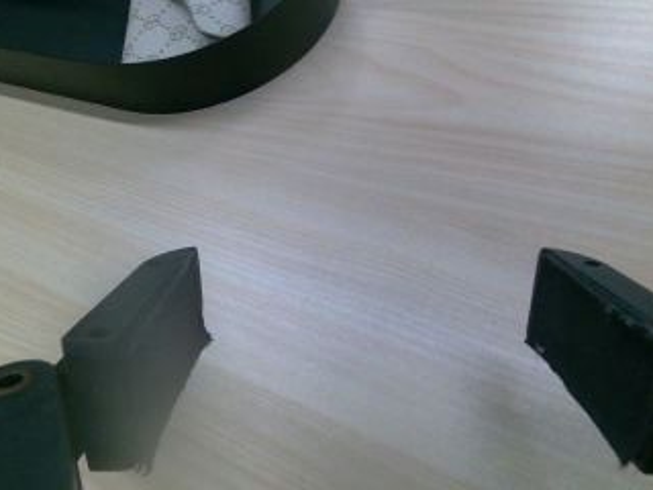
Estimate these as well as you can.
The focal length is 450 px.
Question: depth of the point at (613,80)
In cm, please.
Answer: 17.0 cm

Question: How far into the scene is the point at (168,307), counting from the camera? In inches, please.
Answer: 3.1 in

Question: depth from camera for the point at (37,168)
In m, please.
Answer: 0.206 m

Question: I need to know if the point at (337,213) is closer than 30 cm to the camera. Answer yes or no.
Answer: yes

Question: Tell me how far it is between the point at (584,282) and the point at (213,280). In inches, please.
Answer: 4.7 in

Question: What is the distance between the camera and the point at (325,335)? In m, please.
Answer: 0.145 m

